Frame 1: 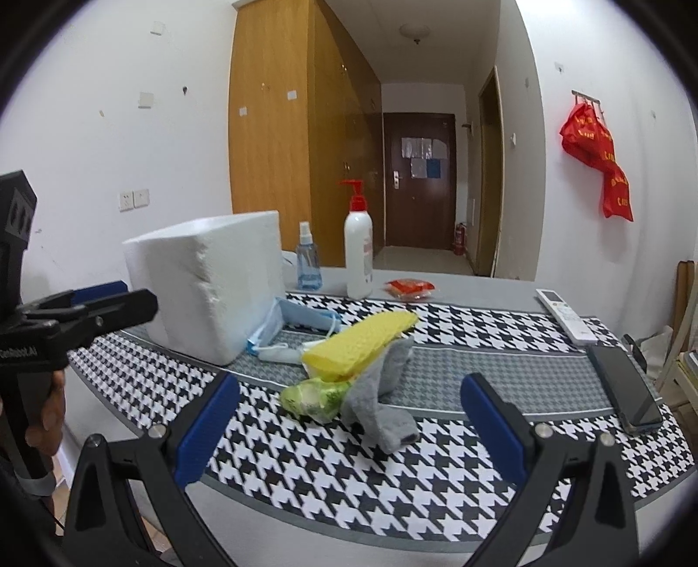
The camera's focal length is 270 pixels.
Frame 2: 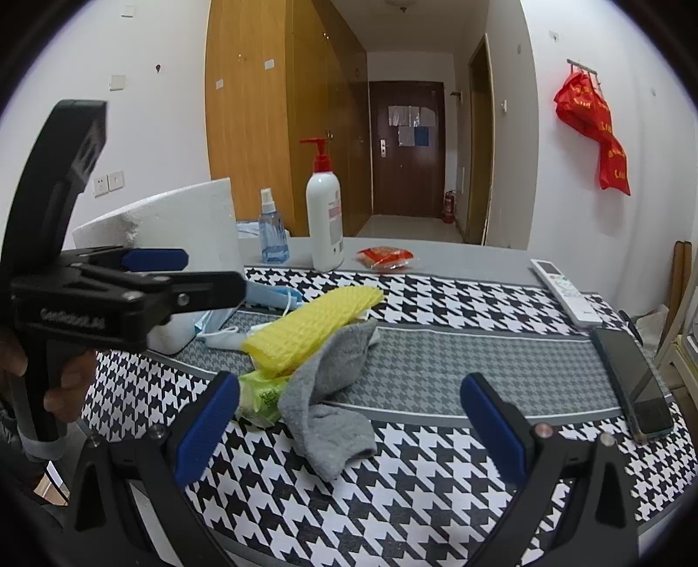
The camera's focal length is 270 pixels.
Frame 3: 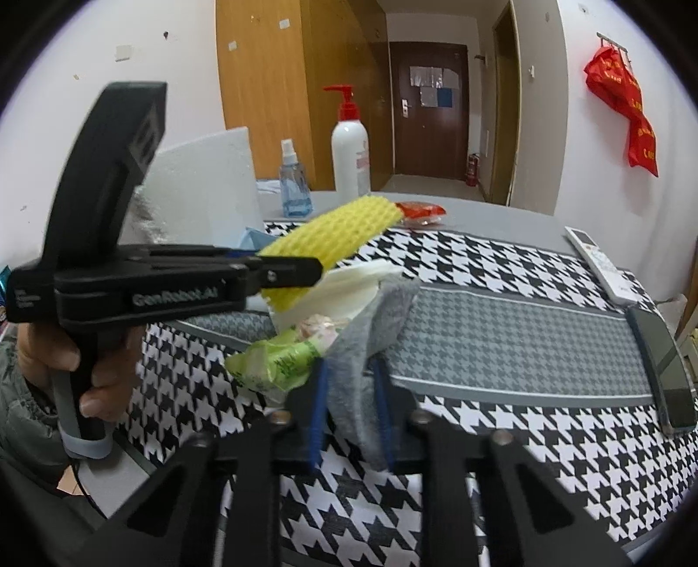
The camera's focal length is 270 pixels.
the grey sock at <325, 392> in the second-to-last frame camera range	18.6 centimetres
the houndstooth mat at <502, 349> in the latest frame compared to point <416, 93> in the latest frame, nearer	the houndstooth mat at <502, 349> in the latest frame
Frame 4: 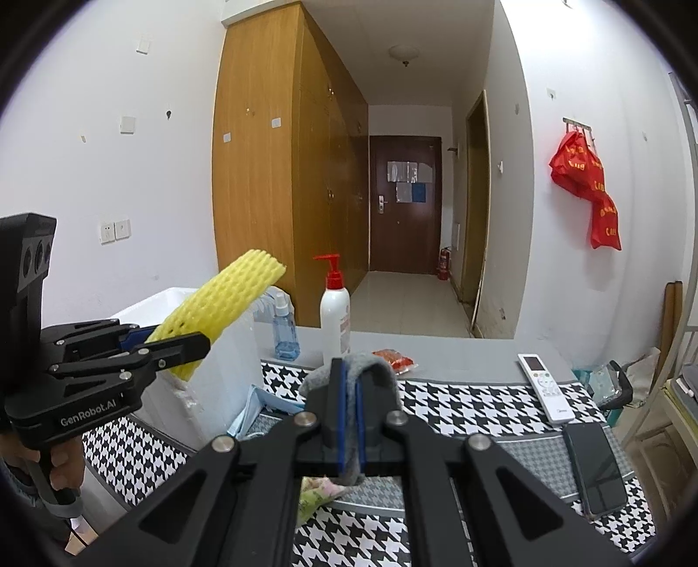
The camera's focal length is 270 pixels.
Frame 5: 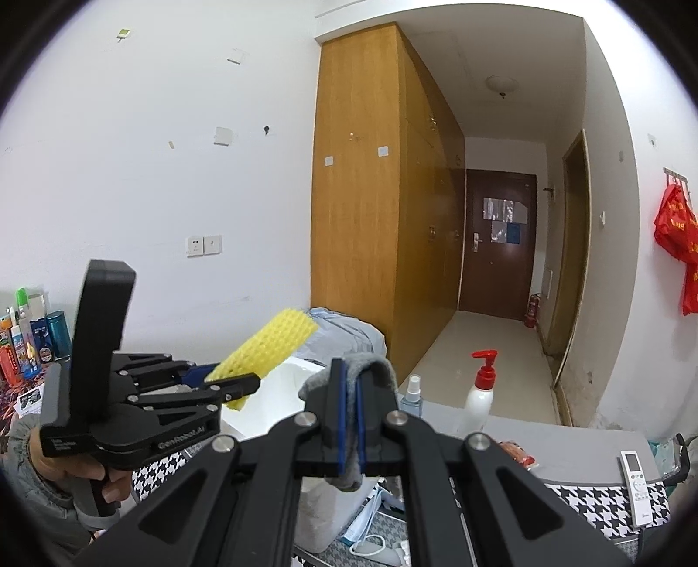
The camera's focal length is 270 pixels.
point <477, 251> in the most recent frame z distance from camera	338.5 centimetres
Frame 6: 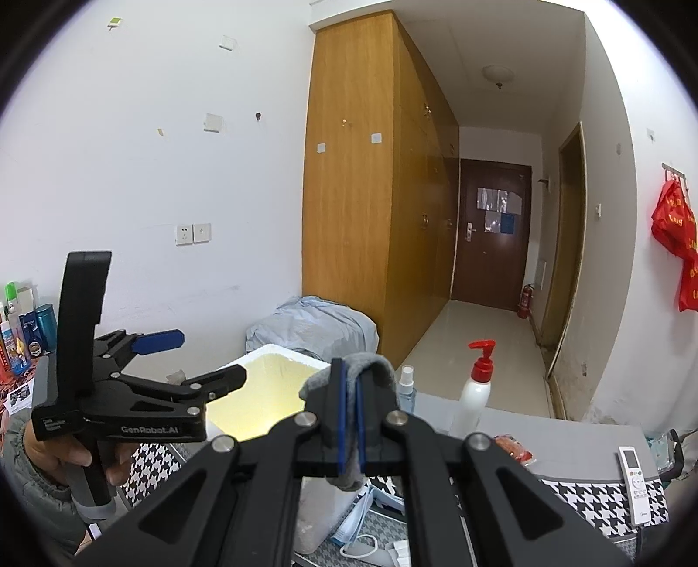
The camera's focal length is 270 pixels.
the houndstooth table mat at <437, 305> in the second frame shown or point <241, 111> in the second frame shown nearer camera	the houndstooth table mat at <437, 305> in the second frame shown
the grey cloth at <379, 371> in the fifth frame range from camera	11.4 centimetres
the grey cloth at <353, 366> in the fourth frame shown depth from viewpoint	11.0 centimetres
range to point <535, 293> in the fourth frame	113.7 centimetres
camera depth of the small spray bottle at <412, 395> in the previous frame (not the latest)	38.8 centimetres
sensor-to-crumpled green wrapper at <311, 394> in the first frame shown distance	21.0 centimetres
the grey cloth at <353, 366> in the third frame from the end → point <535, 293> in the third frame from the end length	140.3 centimetres
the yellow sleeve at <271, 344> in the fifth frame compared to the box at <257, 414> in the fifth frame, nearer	the yellow sleeve
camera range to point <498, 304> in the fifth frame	334.5 centimetres
